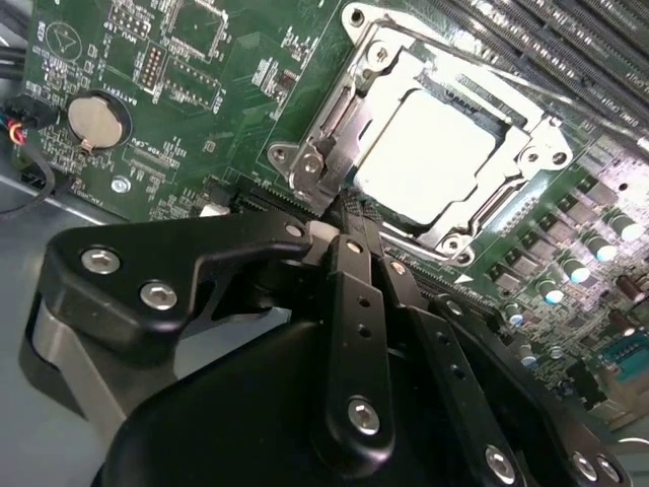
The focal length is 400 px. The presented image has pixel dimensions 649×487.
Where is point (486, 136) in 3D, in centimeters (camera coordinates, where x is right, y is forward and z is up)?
(5.9, 14.6, 3.8)

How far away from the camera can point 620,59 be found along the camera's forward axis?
134 millimetres

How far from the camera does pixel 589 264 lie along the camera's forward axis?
0.182 metres

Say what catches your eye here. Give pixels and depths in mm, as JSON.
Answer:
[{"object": "coin battery", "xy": [98, 119], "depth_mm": 149}, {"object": "cpu cover", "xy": [336, 122], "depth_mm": 146}]

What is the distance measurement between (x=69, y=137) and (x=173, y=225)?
106 mm

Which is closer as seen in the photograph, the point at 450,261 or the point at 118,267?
the point at 118,267

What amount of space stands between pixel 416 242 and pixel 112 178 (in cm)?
13.3

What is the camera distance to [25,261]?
0.142 meters

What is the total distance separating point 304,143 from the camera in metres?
0.152

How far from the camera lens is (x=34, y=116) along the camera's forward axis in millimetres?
144

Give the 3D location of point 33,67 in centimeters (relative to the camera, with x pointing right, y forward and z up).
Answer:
(-10.6, 14.6, 6.4)

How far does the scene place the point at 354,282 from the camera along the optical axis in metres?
0.097

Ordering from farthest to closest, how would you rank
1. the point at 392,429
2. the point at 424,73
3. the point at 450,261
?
the point at 450,261
the point at 424,73
the point at 392,429

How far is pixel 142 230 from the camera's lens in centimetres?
8.1

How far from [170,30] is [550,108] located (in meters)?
0.137

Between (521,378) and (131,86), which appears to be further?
(131,86)

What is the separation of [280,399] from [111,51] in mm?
138

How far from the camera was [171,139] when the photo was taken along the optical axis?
158 mm
